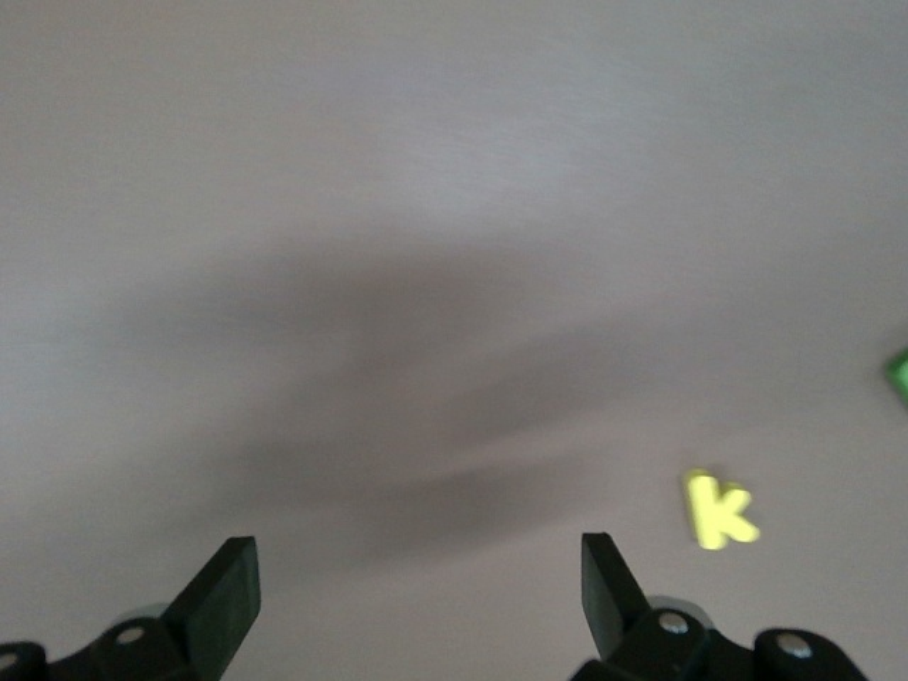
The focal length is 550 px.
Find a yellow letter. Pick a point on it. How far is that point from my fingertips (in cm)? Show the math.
Where the fingertips would meet: pixel (420, 542), depth ≈ 16.4 cm
Yellow letter: pixel (717, 510), depth ≈ 22.0 cm
Forward = object depth - fingertip depth = 22.0 - 16.4 = 5.6 cm
Right of the fingertips ≈ 11.6 cm
Down from the fingertips ≈ 0.8 cm
Total distance = √(forward² + right² + down²) = √(5.6² + 11.6² + 0.8²) = 12.9 cm
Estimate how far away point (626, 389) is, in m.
0.217
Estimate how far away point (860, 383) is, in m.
0.217
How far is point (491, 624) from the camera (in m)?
0.238
